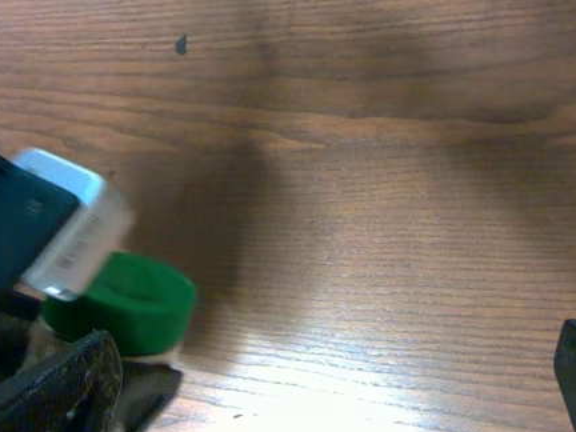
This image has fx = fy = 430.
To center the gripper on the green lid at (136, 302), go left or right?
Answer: left
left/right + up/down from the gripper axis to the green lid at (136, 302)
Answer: left: 3 inches, down: 2 inches
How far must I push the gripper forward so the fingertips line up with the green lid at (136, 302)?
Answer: 4 inches
